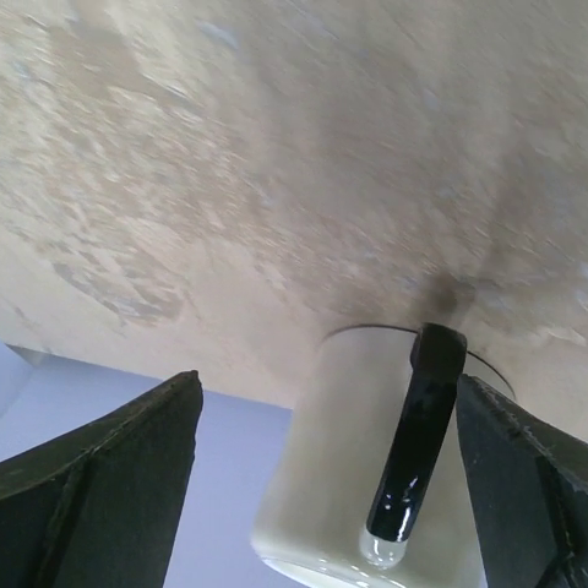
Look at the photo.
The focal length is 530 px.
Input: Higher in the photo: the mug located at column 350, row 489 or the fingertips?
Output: the fingertips
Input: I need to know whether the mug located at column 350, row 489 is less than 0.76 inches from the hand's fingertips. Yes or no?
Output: no
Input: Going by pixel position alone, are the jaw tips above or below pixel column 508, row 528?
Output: above
